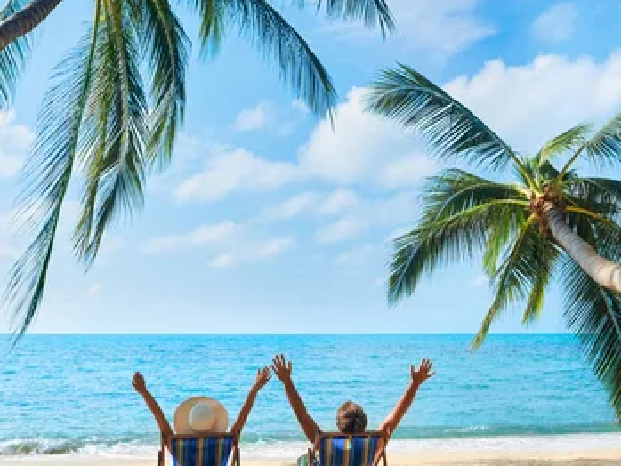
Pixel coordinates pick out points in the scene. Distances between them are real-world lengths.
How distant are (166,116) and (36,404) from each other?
54.6 feet

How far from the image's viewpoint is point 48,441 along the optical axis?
12.6 meters

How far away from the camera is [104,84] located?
24.6 ft

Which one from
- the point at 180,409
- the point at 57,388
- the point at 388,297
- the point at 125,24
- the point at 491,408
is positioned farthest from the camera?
the point at 57,388

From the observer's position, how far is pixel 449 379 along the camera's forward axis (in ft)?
92.3

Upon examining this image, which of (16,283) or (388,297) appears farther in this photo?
(388,297)

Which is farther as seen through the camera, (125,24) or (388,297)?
(388,297)

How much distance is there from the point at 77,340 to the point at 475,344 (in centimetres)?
6181

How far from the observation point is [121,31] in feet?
23.9

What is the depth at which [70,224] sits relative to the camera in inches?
283

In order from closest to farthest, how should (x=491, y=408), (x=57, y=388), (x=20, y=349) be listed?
(x=491, y=408) → (x=57, y=388) → (x=20, y=349)

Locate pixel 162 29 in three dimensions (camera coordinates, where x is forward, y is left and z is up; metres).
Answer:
(7.62, 1.57, 2.17)

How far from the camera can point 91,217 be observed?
734cm

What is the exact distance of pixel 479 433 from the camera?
14211 mm

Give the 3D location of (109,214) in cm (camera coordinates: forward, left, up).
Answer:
(764, 213, 20)

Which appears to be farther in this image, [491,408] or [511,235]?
[491,408]

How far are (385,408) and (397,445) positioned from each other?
985 cm

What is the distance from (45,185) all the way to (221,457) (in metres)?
2.85

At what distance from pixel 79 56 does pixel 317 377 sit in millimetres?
25897

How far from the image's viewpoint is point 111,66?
24.6 ft

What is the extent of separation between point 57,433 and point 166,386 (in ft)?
45.2

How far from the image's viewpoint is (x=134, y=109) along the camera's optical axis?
7495mm

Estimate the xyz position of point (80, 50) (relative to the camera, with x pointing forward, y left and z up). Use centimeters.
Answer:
(750, 240, 191)
